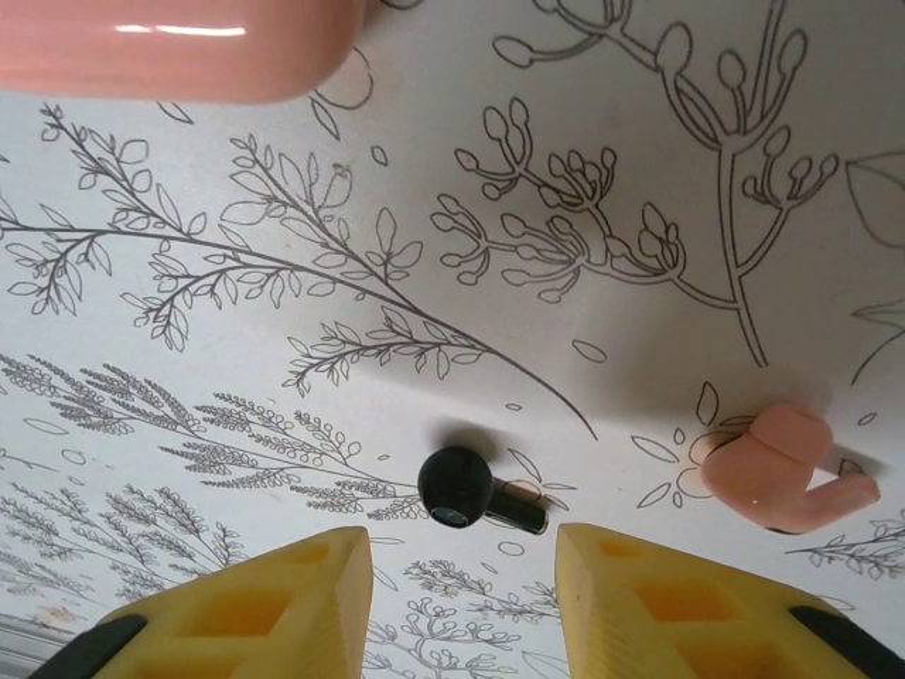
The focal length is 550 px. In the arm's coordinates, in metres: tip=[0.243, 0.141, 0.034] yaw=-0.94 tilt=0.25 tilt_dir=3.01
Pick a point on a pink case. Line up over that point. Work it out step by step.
Pink case: pixel (195, 50)
Spot straight below the gripper: (480, 453)
Gap right in the image ≈ -0.029 m
Gap up in the image ≈ 0.074 m
Image right, in the arm's axes = (cos(yaw), sin(yaw)) = (cos(-0.94), sin(-0.94)) = (0.590, -0.808)
Image up, in the arm's axes = (-sin(yaw), cos(yaw)) = (0.808, 0.590)
Move = gap right * image right + gap up * image up = -0.029 * (0.590, -0.808) + 0.074 * (0.808, 0.590) = (0.043, 0.067) m
Goal = tip + move = (0.243, 0.141) + (0.043, 0.067) = (0.286, 0.208) m
Length of the move = sqrt(0.043^2 + 0.067^2) = 0.080 m
Lined up before moving (within 0.02 m)? 0.080 >= 0.02, so no
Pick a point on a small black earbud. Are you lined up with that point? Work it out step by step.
Small black earbud: pixel (457, 491)
Spot straight below the gripper: (480, 453)
Gap right in the image ≈ -0.004 m
Gap up in the image ≈ -0.006 m
Image right, in the arm's axes = (cos(yaw), sin(yaw)) = (cos(-0.94), sin(-0.94)) = (0.590, -0.808)
Image up, in the arm's axes = (-sin(yaw), cos(yaw)) = (0.808, 0.590)
Move = gap right * image right + gap up * image up = -0.004 * (0.590, -0.808) + (-0.006) * (0.808, 0.590) = (-0.007, 0.000) m
Goal = tip + move = (0.243, 0.141) + (-0.007, 0.000) = (0.236, 0.141) m
Length of the move = sqrt((-0.007)^2 + 0.000^2) = 0.007 m
Lined up (within 0.02 m)? 0.007 < 0.02, so yes
